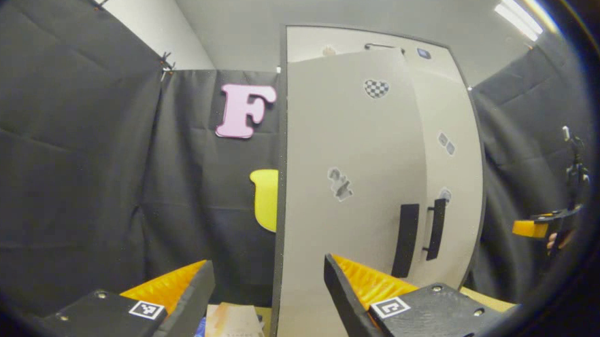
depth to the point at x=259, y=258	0.764m
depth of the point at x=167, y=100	0.834m
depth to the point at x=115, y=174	0.597m
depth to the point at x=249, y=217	0.802m
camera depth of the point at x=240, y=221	0.792m
